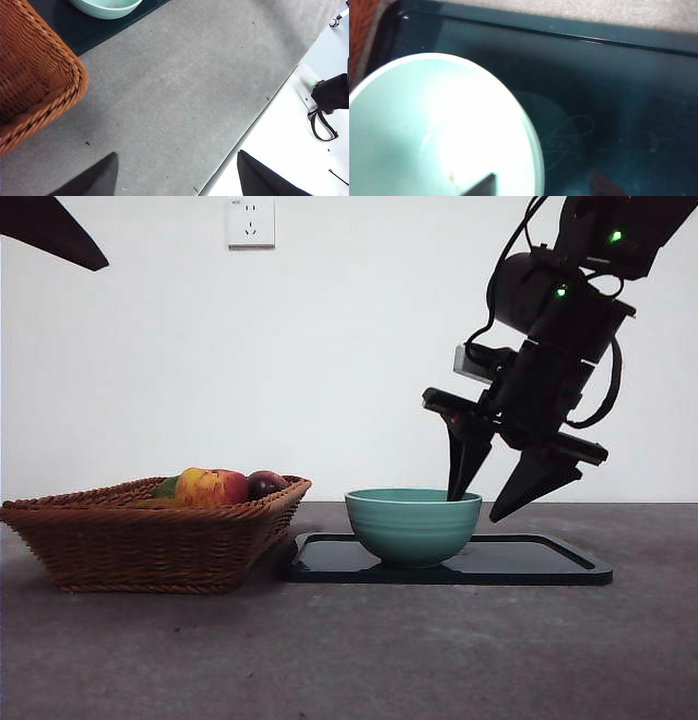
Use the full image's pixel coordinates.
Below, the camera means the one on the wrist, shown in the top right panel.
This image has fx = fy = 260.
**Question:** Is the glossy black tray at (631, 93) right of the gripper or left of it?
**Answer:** right

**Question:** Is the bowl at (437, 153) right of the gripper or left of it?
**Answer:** left

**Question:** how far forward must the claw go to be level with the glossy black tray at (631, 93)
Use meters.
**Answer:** around 0.04 meters

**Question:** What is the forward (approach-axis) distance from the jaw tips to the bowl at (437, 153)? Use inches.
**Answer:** around 2 inches

